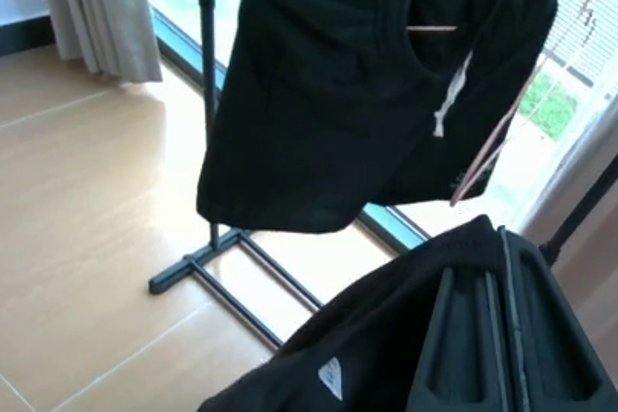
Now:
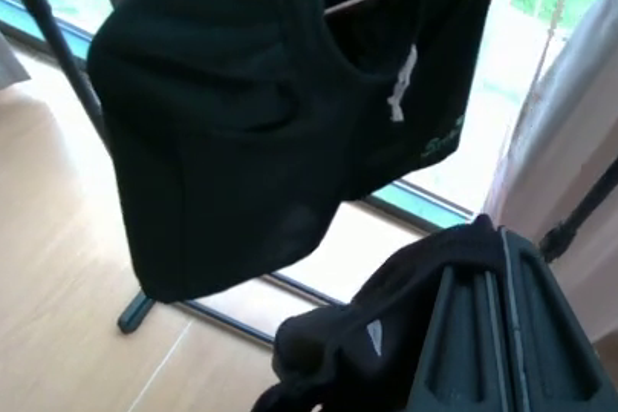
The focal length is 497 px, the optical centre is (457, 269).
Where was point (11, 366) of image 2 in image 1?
[47, 291]
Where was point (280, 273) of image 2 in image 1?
[302, 285]
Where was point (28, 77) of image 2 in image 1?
[160, 80]
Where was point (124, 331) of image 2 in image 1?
[151, 292]
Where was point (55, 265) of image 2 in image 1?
[118, 222]
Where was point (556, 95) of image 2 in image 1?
[571, 160]
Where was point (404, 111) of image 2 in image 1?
[444, 129]
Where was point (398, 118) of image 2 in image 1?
[439, 134]
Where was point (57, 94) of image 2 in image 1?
[178, 100]
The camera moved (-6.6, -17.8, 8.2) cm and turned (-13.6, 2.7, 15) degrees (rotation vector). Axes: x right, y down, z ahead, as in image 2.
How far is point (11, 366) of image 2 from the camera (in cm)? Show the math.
In image 1: (47, 291)
Lens distortion: too large to triangulate
Depth by eye: about 111.5 cm
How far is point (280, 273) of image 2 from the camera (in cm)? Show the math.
In image 1: (302, 285)
Lens distortion: small
Corrected for the turn = (302, 285) rotated by (13.6, -2.7, -15) degrees = (268, 211)
Shift in y = 211 - 273 = -62 px
Pixels from centre = 211 - 269 = -58 px
Depth = (focal length * move down - pixels from centre * move ahead) / shift = (497 * (-17.8) - (-58) * 8.2) / (-62) = (-8846.6 - (-475.6)) / (-62) = -8371 / (-62) = 135.0 cm
